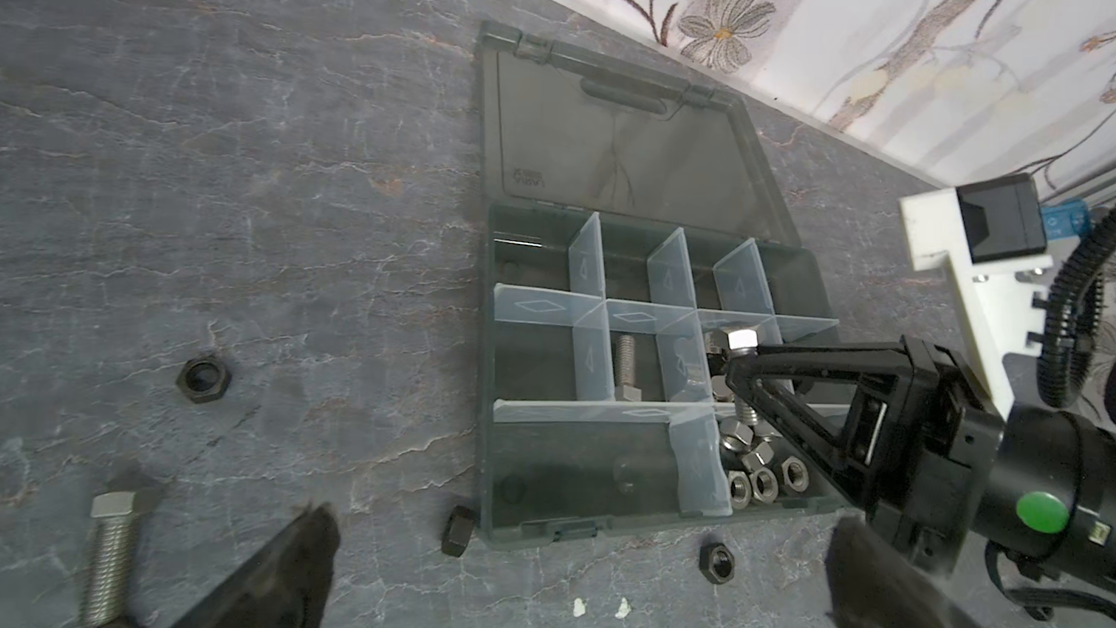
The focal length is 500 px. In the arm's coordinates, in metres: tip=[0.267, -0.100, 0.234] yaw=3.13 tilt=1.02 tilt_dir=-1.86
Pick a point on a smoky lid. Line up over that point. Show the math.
Smoky lid: at (621, 140)
Going straight down, the gripper lands at: (408, 542)
Offset right in the image ≈ 0.146 m
Offset up in the image ≈ 0.314 m
Image right, in the arm's axes = (cos(yaw), sin(yaw)) = (cos(3.13), sin(3.13)) = (-1.000, 0.012)
Image up, in the arm's axes = (-sin(yaw), cos(yaw)) = (-0.012, -1.000)
Move = offset right × image right + offset up × image up = 0.146 × (-1.000, 0.012) + 0.314 × (-0.012, -1.000) = (-0.150, -0.312) m
New position = tip + move = (0.267, -0.100) + (-0.150, -0.312) = (0.117, -0.412) m
Length of the move = √((-0.150)² + (-0.312)²) = 0.346 m
Already lined up (within 0.02 m)? 0.346 ≥ 0.02, so no
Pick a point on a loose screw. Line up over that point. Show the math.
Loose screw: at (111, 558)
Going straight down, the gripper lands at: (408, 542)
Offset right in the image ≈ -0.128 m
Offset up in the image ≈ -0.005 m
Image right, in the arm's axes = (cos(yaw), sin(yaw)) = (cos(3.13), sin(3.13)) = (-1.000, 0.012)
Image up, in the arm's axes = (-sin(yaw), cos(yaw)) = (-0.012, -1.000)
Move = offset right × image right + offset up × image up = -0.128 × (-1.000, 0.012) + (-0.005) × (-0.012, -1.000) = (0.128, 0.003) m
New position = tip + move = (0.267, -0.100) + (0.128, 0.003) = (0.395, -0.097) m
Length of the move = √(0.128² + 0.003²) = 0.128 m
Already lined up (within 0.02 m)? 0.128 ≥ 0.02, so no
